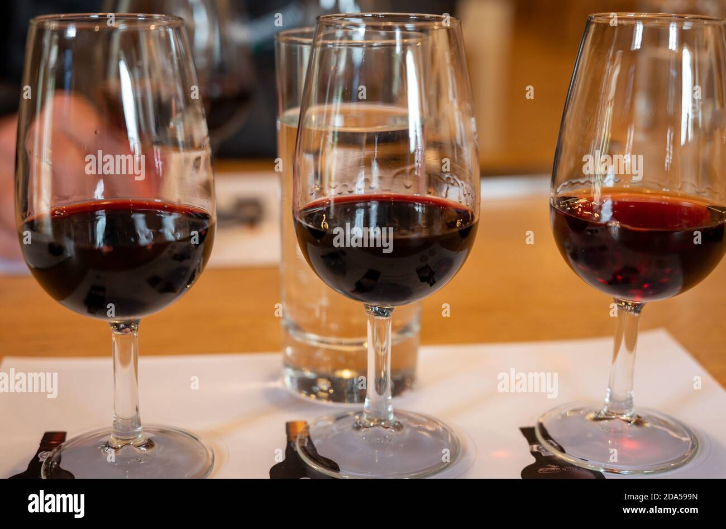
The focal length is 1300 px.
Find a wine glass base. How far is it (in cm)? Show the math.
Pixel: (130, 457)
Edge pixels: (43, 461), (213, 453)
Apparent size = sqrt((213 - 43)^2 + (461 - 453)^2) = 170 px
Physical size ≈ 5.9 cm
Distance = focal length * physical size / apparent size = 1300 * 5.9 / 170 = 45.1 cm
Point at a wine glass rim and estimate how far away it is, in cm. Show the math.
Pixel: (106, 16)
Edge pixels: (30, 19), (183, 20)
Apparent size = sqrt((183 - 30)^2 + (20 - 19)^2) = 153 px
Physical size ≈ 4.9 cm
Distance = focal length * physical size / apparent size = 1300 * 4.9 / 153 = 41.6 cm
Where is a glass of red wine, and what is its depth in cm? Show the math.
Pixel: (116, 205)
Edge pixels: (102, 17), (131, 475)
Apparent size = sqrt((131 - 102)^2 + (475 - 17)^2) = 459 px
Physical size ≈ 14.9 cm
Distance = focal length * physical size / apparent size = 1300 * 14.9 / 459 = 42.2 cm
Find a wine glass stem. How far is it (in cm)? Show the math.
Pixel: (126, 385)
Edge pixels: (125, 323), (126, 443)
Apparent size = sqrt((126 - 125)^2 + (443 - 323)^2) = 120 px
Physical size ≈ 4.2 cm
Distance = focal length * physical size / apparent size = 1300 * 4.2 / 120 = 45.5 cm
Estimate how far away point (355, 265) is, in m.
0.437
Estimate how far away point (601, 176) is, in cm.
45.3
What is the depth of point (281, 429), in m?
0.480
